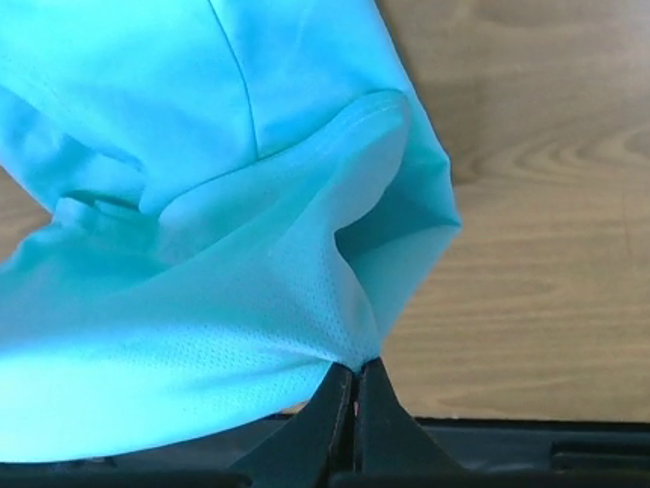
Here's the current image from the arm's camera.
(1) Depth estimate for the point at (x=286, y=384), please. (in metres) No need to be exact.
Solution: 0.16 m
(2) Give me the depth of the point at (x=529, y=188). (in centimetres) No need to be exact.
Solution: 27 cm
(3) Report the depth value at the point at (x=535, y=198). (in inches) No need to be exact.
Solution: 11 in
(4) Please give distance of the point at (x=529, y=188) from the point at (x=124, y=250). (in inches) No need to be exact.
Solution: 8 in
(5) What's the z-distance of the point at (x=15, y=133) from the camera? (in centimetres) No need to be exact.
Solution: 33 cm
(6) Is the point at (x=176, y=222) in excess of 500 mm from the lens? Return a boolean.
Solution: false
